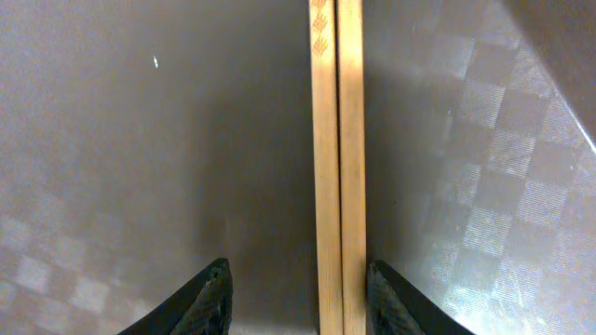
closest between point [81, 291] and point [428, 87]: point [428, 87]
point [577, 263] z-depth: 85 mm
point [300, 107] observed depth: 96 mm
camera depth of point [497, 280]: 88 mm
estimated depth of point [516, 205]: 87 mm
